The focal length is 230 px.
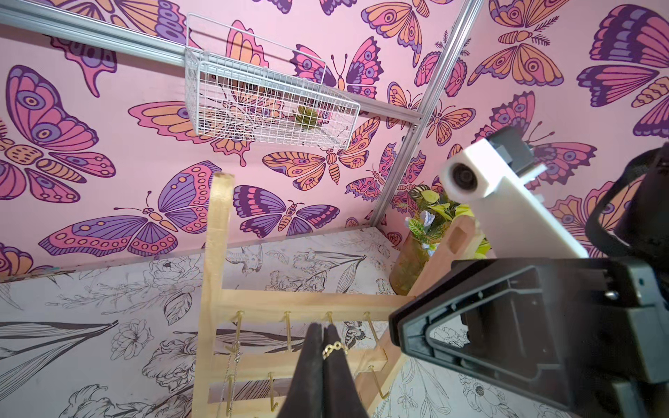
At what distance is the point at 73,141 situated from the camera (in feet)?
1.273

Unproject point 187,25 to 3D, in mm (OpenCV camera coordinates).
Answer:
(-226, -281, 392)

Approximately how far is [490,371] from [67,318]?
57.8 cm

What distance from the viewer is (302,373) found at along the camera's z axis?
69 mm

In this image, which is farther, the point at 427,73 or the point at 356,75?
the point at 427,73

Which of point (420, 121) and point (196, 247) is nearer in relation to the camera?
point (196, 247)

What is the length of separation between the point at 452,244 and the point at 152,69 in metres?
0.512

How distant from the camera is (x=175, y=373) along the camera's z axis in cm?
36.5

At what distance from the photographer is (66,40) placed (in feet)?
1.088

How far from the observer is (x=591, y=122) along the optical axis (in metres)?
0.477

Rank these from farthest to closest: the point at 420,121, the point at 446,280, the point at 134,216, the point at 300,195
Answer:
1. the point at 420,121
2. the point at 300,195
3. the point at 134,216
4. the point at 446,280

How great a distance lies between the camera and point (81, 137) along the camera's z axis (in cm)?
39.0

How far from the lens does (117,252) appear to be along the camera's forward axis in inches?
19.91

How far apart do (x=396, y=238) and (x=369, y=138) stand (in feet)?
1.238

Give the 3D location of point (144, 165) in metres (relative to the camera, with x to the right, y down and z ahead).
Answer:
(-0.347, -0.072, 0.455)

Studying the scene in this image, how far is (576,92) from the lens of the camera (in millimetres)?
492

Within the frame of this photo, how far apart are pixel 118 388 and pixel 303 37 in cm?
64.5
